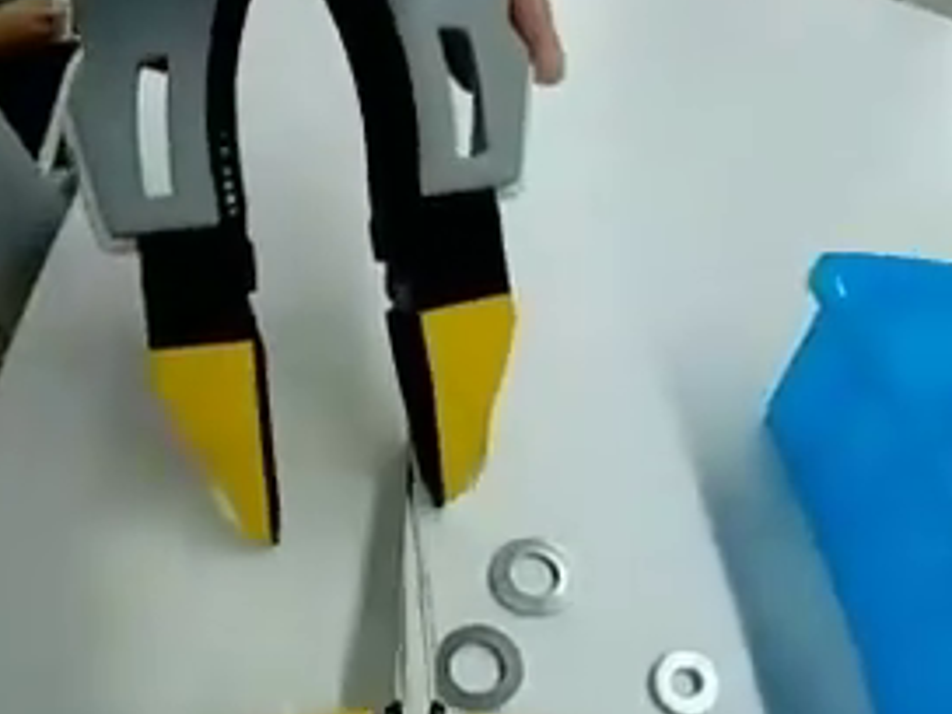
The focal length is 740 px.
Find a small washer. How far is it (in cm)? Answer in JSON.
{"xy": [474, 635], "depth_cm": 15.0}
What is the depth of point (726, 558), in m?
0.168
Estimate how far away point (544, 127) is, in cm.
30.6
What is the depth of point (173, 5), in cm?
11.7
